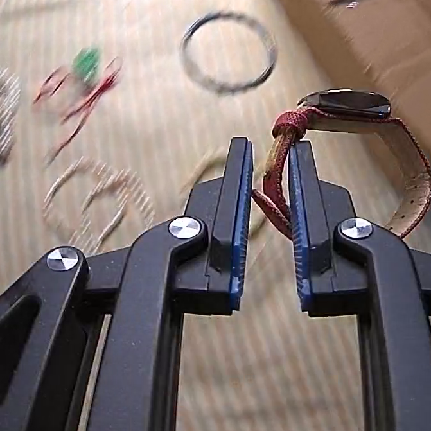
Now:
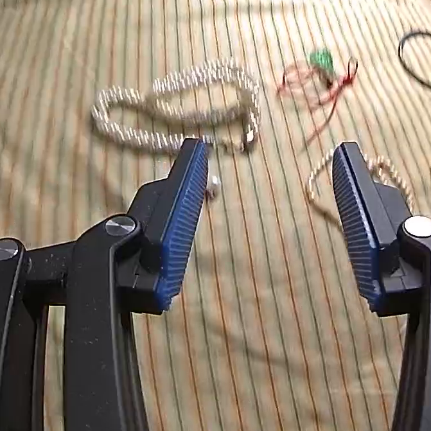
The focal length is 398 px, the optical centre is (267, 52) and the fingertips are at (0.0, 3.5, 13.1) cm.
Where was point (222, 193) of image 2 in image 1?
out of view
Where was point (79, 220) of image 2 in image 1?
out of view
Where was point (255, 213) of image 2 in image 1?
[0, 224]
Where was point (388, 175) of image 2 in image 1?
[131, 190]
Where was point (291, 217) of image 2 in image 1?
[30, 227]
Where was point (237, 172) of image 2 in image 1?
out of view
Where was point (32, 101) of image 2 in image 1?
out of view
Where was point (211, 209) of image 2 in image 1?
out of view
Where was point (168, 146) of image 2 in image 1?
out of view
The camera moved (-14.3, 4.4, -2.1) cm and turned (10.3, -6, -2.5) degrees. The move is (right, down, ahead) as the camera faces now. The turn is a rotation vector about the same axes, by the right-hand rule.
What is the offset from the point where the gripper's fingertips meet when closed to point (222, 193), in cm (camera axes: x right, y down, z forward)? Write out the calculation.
Same point in image 1: out of view, so can't triangulate
Depth by eye ≈ 20.8 cm
Right of the camera ≈ -2.5 cm
Down from the camera ≈ 7.8 cm
Offset = (right, down, depth) - fingertips = (-2.5, 7.8, 20.8) - (0.0, 3.5, 13.1) = (-2.5, 4.3, 7.7) cm
Would closing now pinch that exact spot? no
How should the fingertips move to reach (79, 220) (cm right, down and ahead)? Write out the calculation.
Same point in image 1: out of view, so can't triangulate
Depth by eye ≈ 17.5 cm
Right of the camera ≈ -9.6 cm
Down from the camera ≈ 8.7 cm
Offset = (right, down, depth) - fingertips = (-9.6, 8.7, 17.5) - (0.0, 3.5, 13.1) = (-9.6, 5.2, 4.4) cm
Would closing now pinch that exact spot? no
